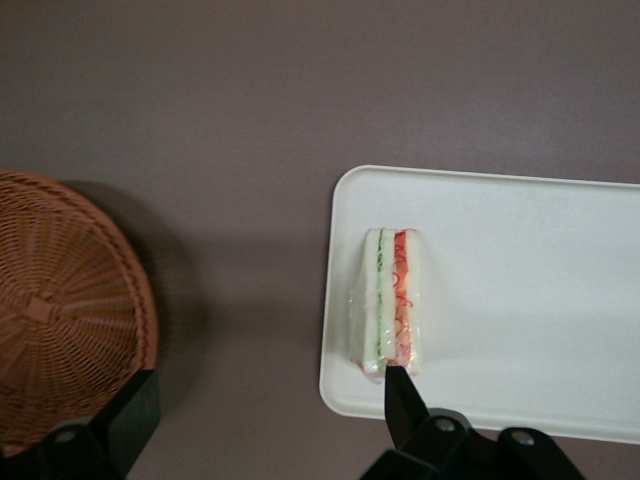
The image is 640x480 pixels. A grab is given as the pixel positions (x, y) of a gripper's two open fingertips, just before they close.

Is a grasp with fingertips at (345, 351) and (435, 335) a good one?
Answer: Yes

